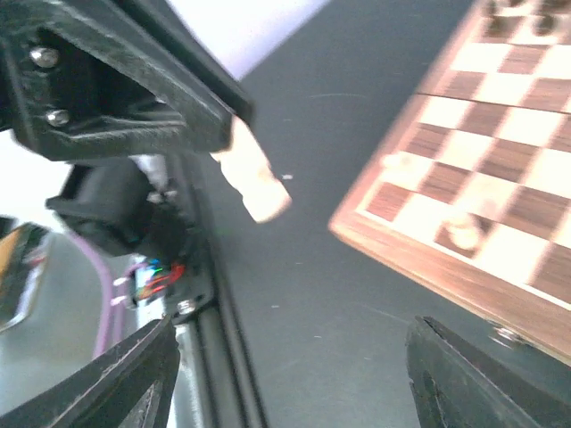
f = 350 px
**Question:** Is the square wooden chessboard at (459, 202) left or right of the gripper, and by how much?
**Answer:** 118 mm right.

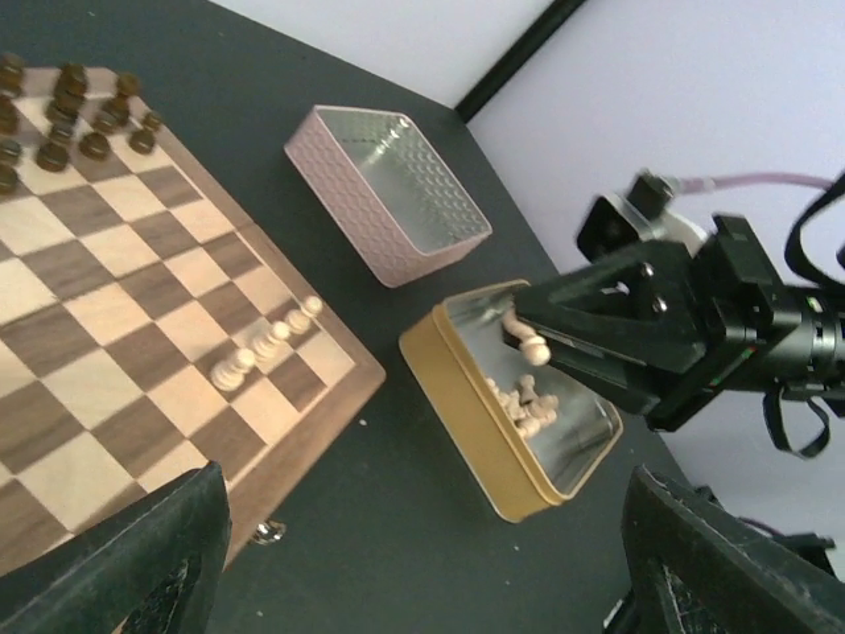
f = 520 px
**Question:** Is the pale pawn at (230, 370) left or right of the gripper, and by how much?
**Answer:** 105 mm left.

